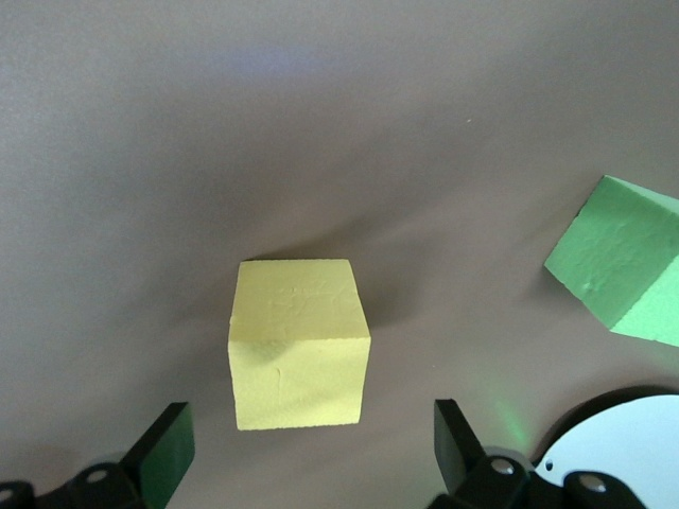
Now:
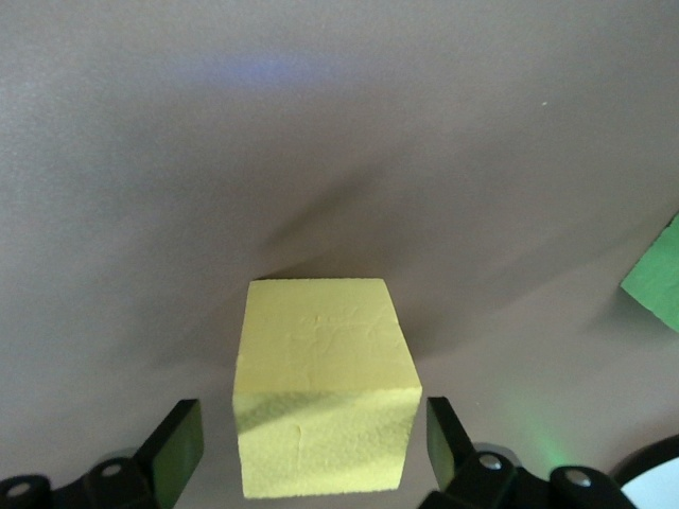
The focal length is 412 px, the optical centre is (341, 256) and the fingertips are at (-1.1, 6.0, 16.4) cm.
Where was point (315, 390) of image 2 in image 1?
[290, 340]
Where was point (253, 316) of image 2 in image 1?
[243, 288]
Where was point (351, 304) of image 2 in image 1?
[321, 279]
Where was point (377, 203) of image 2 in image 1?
[349, 192]
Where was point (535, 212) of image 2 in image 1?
[472, 204]
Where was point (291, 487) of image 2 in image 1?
[274, 420]
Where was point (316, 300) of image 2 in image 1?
[293, 276]
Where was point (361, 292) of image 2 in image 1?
[329, 269]
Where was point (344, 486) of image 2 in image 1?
[315, 420]
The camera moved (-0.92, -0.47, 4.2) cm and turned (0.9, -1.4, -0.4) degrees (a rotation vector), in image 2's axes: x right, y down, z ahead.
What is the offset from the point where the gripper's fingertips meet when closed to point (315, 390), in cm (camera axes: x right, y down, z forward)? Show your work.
Match in image 1: (290, 340)
Lens distortion: small
With the camera's turn undone = (290, 340) rotated by (-0.9, 1.4, 0.4) degrees = (299, 346)
Parallax in y = 346 − 390 = -44 px
Pixels from centre = 346 − 256 = 90 px
Depth = (focal length × move down − pixels from centre × move ahead) / parallax = (412 × (-0.47) − 90 × 4.2) / (-44) = (-193.64 − 378) / (-44) = -571.64 / (-44) = 13.0 cm
Right of the camera = (x − centre x) × depth / focal length = (315 − 341) × 13.0 / 412 = -0.8 cm
Down from the camera = (y − centre y) × depth / focal length = (390 − 256) × 13.0 / 412 = 4.2 cm
From the fingertips = (right, down, depth) − fingertips = (-0.8, 4.2, 13.0) − (-1.1, 6.0, 16.4) = (0.3, -1.8, -3.4) cm
Between the fingers? no
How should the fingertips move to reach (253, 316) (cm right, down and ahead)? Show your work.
Match in image 1: (243, 288)
Lens distortion: small
With the camera's turn undone = (243, 288) rotated by (-0.9, 1.4, 0.4) degrees = (253, 294)
Parallax in y = 294 − 316 = -22 px
Pixels from centre = 294 − 256 = 38 px
Depth = (focal length × move down − pixels from centre × move ahead) / parallax = (412 × (-0.47) − 38 × 4.2) / (-22) = (-193.64 − 159.6) / (-22) = -353.24 / (-22) = 16.1 cm
Right of the camera = (x − centre x) × depth / focal length = (253 − 341) × 16.1 / 412 = -3.4 cm
Down from the camera = (y − centre y) × depth / focal length = (316 − 256) × 16.1 / 412 = 2.3 cm
From the fingertips = (right, down, depth) − fingertips = (-3.4, 2.3, 16.1) − (-1.1, 6.0, 16.4) = (-2.3, -3.7, -0.3) cm
Between the fingers? no
